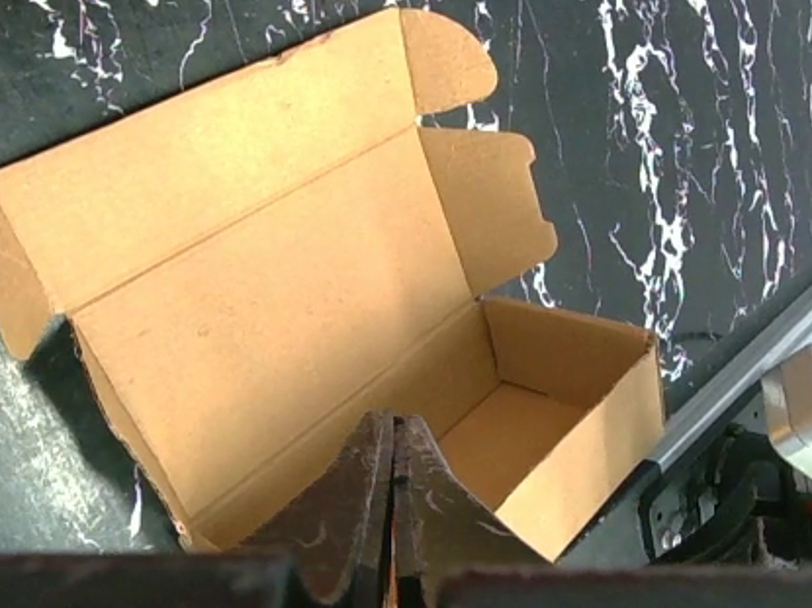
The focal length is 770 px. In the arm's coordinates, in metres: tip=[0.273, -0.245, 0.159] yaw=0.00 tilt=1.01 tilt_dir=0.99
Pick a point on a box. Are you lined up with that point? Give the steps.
Box: pixel (269, 255)
Going straight down, the gripper lands at: (107, 356)
Offset right in the picture ≈ 0.064 m
Offset up in the picture ≈ 0.036 m
Picture right, in the arm's axes = (cos(yaw), sin(yaw)) = (cos(0.00), sin(0.00)) = (1.000, 0.000)
Picture up, in the arm's axes = (-sin(yaw), cos(yaw)) = (0.000, 1.000)
Move = offset right × picture right + offset up × picture up = 0.064 × (1.000, 0.000) + 0.036 × (0.000, 1.000) = (0.064, 0.036) m
Target = tip + move = (0.273, -0.245) + (0.064, 0.036) = (0.337, -0.209) m
Distance to move = √(0.064² + 0.036²) = 0.073 m
Lined up (within 0.02 m)? 0.073 ≥ 0.02, so no
